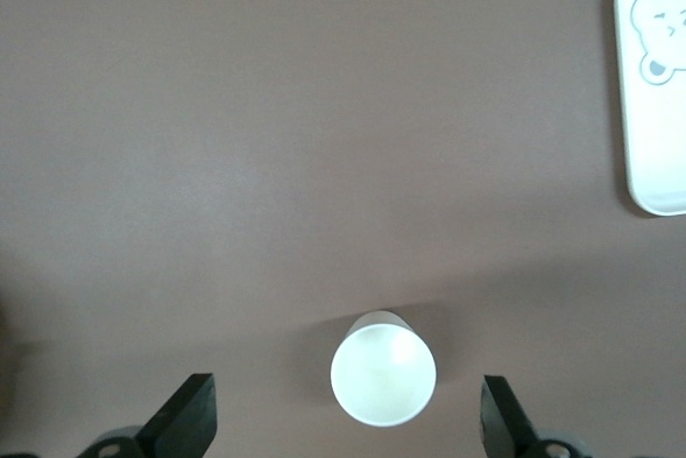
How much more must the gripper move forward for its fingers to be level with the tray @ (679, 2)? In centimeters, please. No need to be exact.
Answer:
25
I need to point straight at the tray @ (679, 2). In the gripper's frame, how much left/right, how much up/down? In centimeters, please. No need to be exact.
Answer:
28 right, 24 up
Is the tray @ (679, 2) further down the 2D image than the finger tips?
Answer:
no
